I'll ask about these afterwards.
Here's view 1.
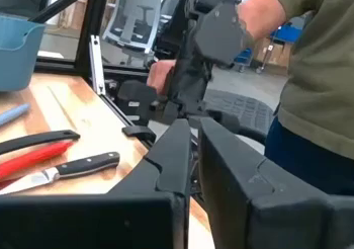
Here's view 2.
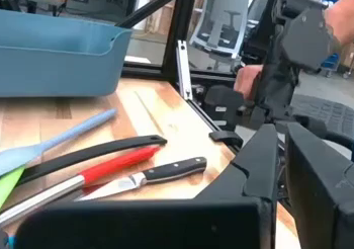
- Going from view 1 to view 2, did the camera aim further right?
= no
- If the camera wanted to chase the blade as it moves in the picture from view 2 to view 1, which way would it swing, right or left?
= left
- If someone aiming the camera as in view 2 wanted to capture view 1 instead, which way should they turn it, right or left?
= right
